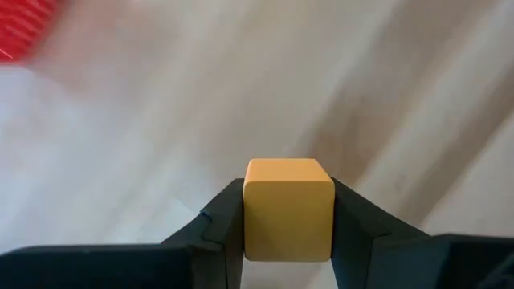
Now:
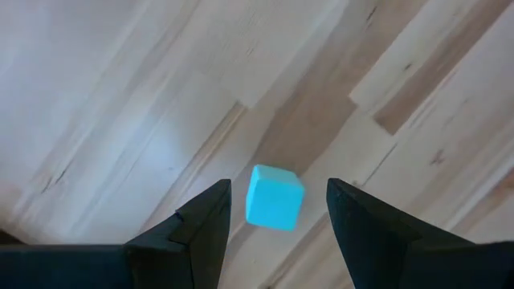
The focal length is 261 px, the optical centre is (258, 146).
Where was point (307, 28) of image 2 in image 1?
[284, 158]
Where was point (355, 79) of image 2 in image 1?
hidden
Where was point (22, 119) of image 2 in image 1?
hidden
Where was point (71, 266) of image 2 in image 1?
on the gripper
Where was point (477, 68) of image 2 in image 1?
[494, 187]
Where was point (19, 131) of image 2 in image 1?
hidden
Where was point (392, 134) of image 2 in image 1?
hidden
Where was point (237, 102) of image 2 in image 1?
hidden
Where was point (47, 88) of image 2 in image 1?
[55, 222]
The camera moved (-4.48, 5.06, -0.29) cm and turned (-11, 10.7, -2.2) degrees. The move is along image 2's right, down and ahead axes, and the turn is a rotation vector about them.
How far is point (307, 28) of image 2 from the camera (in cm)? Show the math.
Same point in image 1: (284, 158)
Lens distortion: small
Corrected for the turn = (284, 158) rotated by (11, -10.7, 2.2) degrees = (235, 108)
Disparity in y = 108 - 28 = 80 px
Pixels from centre = 108 - 146 = -38 px
Depth = (focal length * move down - pixels from centre * move ahead) / disparity = (261 * 5.06 - (-38) * (-0.29)) / 80 = (1320.66 - 11.02) / 80 = 1309.64 / 80 = 16.4 cm
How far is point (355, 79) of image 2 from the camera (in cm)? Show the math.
Same point in image 1: hidden, so can't triangulate
Depth by eye ≈ 17.2 cm
